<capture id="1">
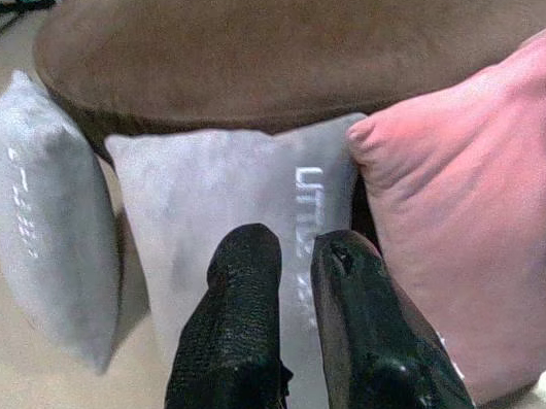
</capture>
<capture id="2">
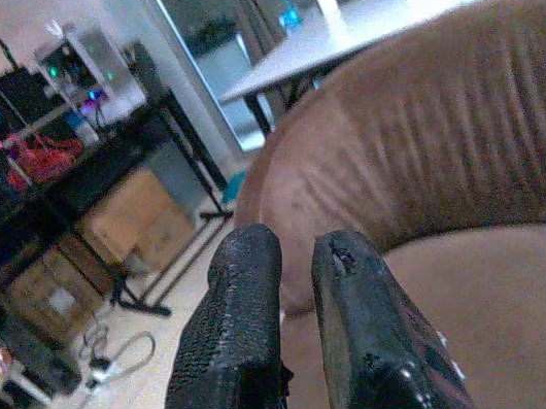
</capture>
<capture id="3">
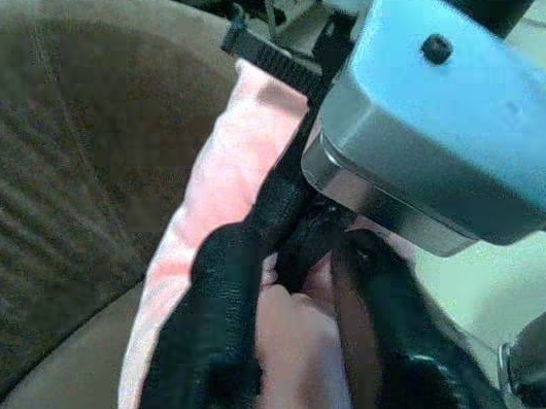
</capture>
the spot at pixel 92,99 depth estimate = 437 mm.
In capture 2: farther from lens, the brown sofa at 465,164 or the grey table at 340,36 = The grey table.
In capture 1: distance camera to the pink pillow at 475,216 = 355 mm.
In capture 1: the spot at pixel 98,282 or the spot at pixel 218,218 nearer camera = The spot at pixel 218,218.
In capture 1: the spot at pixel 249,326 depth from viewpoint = 63 mm.
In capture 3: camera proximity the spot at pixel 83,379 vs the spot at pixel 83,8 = The spot at pixel 83,8.
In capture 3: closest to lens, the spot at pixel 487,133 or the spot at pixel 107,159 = The spot at pixel 487,133.
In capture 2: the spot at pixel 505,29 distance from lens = 694 mm.
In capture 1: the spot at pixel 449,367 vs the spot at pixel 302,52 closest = The spot at pixel 449,367.
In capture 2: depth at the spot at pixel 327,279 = 76 mm.
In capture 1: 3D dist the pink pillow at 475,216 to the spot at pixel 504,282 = 85 mm.
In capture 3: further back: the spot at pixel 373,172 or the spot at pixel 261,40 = The spot at pixel 261,40.
